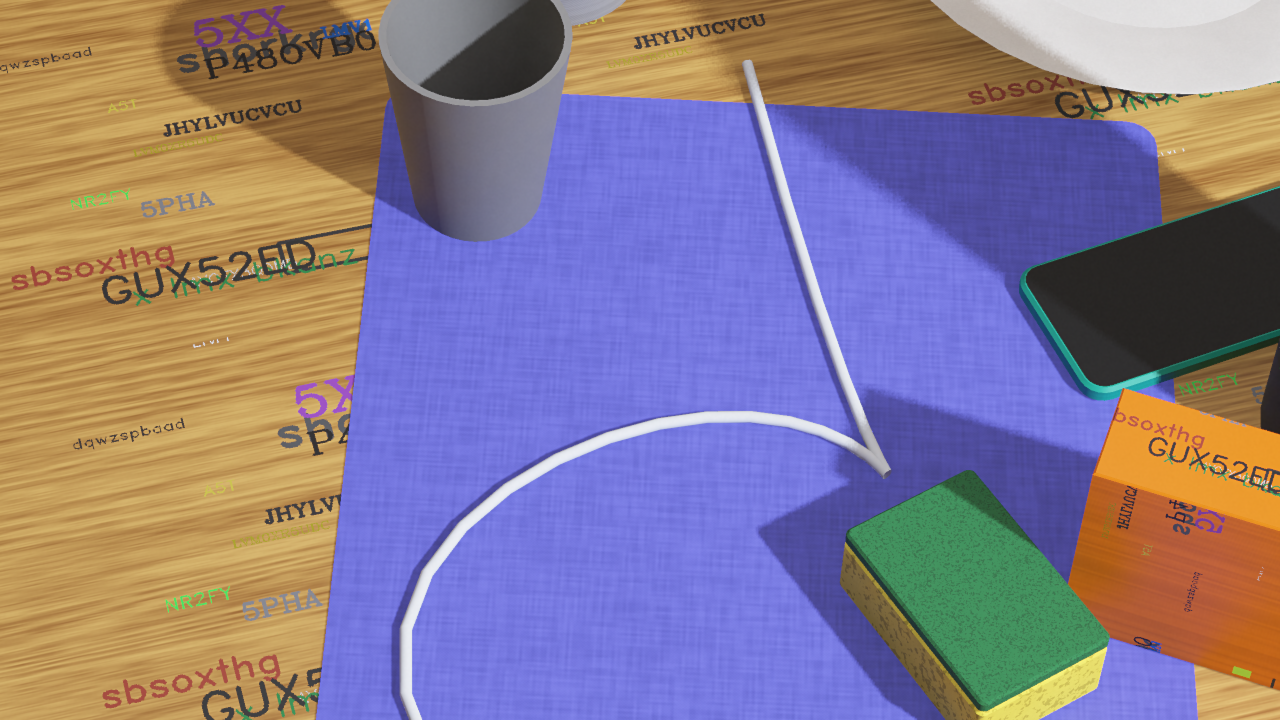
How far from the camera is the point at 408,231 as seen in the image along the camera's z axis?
1387 millimetres

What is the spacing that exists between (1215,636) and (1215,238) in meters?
0.202

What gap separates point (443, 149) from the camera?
4.373 feet

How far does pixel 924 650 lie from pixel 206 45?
0.424 metres

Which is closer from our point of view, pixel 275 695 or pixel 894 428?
pixel 275 695

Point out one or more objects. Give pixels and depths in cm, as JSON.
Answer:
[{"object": "sponge", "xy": [972, 605], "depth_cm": 124.2}]

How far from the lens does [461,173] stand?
134.4 centimetres

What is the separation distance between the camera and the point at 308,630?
4.164 feet

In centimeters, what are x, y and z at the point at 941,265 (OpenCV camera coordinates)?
(12.1, -3.8, 138.5)

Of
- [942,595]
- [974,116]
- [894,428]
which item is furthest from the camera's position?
[974,116]

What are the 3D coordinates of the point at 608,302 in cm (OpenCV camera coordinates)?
(-1.3, -2.3, 136.8)

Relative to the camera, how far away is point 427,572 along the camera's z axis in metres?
1.280

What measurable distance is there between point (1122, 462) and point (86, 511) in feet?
1.277

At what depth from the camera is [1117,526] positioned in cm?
122.4

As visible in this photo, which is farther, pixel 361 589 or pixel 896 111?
pixel 896 111

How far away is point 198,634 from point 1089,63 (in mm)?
448

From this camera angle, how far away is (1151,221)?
1402 mm

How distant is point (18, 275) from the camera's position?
136.8 cm
